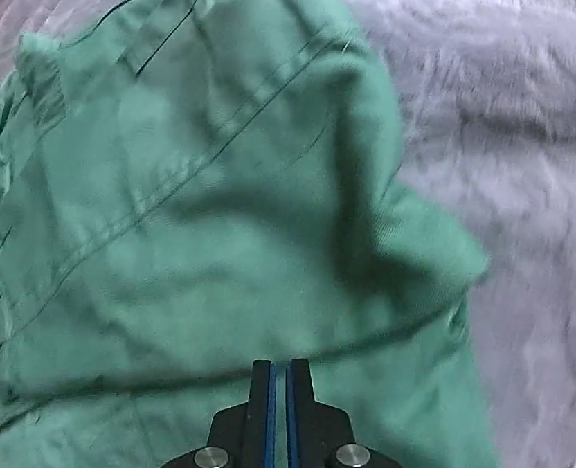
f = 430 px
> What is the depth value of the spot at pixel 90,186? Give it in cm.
It's roughly 21.9 centimeters from the lens.
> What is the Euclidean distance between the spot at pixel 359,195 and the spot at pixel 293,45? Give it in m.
roughly 0.069 meters
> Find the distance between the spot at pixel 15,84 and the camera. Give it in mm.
Estimated at 325 millimeters.
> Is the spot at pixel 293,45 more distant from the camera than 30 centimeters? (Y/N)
N
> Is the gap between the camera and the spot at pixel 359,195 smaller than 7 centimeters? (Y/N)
N
